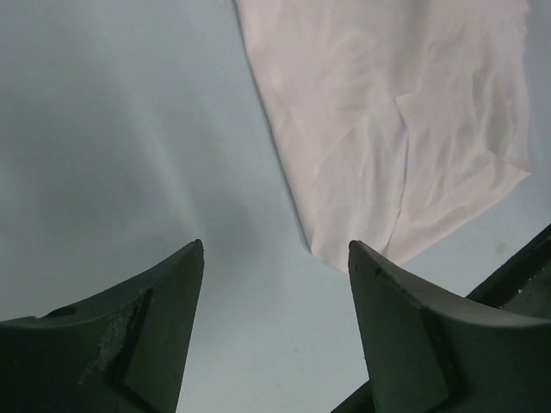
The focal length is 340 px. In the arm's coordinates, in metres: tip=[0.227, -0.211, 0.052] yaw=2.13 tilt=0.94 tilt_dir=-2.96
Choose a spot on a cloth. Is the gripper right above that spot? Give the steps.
Cloth: at (394, 99)
Spot straight below the gripper: (239, 233)
Gap right in the picture ≈ 0.114 m
Gap up in the picture ≈ 0.088 m
Picture right, in the arm's axes = (cos(yaw), sin(yaw)) = (cos(2.13), sin(2.13)) = (-0.531, 0.848)
Picture up, in the arm's axes = (-sin(yaw), cos(yaw)) = (-0.848, -0.531)
Move = gap right * picture right + gap up * picture up = 0.114 * (-0.531, 0.848) + 0.088 * (-0.848, -0.531) = (-0.135, 0.050) m
New position = tip + move = (0.227, -0.211) + (-0.135, 0.050) = (0.092, -0.161) m
Distance to move = sqrt((-0.135)^2 + 0.050^2) = 0.144 m
Lined up (within 0.02 m)? 0.144 >= 0.02, so no
